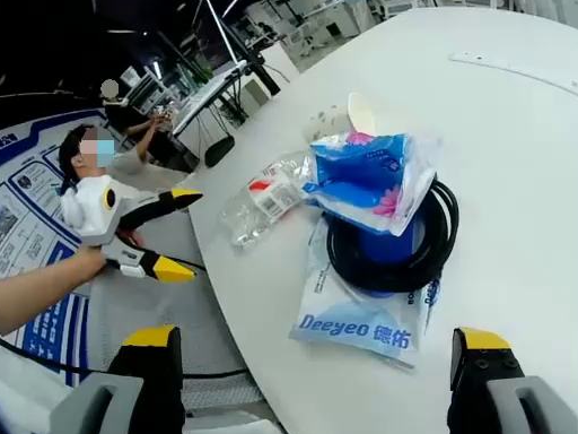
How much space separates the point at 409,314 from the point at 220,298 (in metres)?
0.234

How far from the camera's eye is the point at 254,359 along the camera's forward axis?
21.4cm

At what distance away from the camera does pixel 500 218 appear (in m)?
0.145

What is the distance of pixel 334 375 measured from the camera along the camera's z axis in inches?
6.38

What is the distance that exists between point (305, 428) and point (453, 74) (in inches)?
20.41

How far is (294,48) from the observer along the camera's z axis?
3757 millimetres

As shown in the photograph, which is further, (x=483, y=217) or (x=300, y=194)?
(x=300, y=194)

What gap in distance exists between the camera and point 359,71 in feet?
1.485

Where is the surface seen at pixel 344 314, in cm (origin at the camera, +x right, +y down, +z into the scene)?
(4.4, 7.9, 17.7)

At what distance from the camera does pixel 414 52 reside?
0.382 m

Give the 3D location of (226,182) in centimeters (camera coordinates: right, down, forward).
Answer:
(-13.0, -7.2, 48.0)

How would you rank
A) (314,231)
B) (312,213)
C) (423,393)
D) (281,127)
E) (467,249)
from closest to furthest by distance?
(423,393)
(467,249)
(314,231)
(312,213)
(281,127)

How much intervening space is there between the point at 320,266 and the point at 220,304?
0.154m

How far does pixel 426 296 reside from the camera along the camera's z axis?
0.149 meters

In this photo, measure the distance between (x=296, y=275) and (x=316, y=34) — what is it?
4.841 m

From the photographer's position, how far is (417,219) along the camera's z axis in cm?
18.3

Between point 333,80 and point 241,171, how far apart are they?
0.303 metres

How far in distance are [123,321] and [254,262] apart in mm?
191

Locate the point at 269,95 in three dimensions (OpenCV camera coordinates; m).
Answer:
(-0.191, -1.064, 1.898)

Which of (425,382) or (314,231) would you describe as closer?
(425,382)

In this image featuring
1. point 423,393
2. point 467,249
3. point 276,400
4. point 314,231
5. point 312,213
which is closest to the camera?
point 423,393

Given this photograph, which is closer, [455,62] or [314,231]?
[314,231]

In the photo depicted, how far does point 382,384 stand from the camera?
0.137 metres
